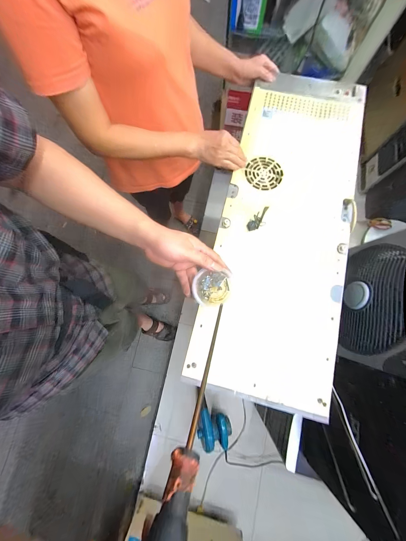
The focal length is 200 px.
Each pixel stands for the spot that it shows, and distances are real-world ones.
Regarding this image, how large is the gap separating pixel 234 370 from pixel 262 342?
0.280 ft

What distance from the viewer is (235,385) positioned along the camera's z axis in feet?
1.322

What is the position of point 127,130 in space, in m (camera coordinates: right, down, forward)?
(-0.168, -0.312, 0.437)

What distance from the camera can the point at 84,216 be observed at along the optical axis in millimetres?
328

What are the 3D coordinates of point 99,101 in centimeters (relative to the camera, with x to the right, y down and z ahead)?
(-20.5, -33.6, 39.0)

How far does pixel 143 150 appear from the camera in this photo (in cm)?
45.0

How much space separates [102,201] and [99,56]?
249 mm

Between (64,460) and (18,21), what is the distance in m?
1.635

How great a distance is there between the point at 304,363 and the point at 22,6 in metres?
0.740

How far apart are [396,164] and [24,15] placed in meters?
1.594

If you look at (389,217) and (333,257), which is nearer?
(333,257)

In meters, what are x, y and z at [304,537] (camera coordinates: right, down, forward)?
(0.555, 1.464, 1.074)

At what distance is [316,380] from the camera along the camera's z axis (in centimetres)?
40.6

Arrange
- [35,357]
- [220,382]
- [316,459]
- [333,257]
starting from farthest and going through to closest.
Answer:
[316,459] → [333,257] → [220,382] → [35,357]

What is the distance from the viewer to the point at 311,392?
1.313 ft

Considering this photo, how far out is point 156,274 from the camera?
127.7 cm

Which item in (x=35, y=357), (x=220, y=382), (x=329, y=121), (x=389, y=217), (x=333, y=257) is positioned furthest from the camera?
(x=389, y=217)

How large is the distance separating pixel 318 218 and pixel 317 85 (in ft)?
1.406

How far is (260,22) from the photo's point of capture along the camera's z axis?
635mm

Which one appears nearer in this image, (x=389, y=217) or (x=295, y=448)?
(x=295, y=448)

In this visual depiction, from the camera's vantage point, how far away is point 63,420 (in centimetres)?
118.0

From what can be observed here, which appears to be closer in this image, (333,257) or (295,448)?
(333,257)

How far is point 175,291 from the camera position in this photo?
4.246 feet
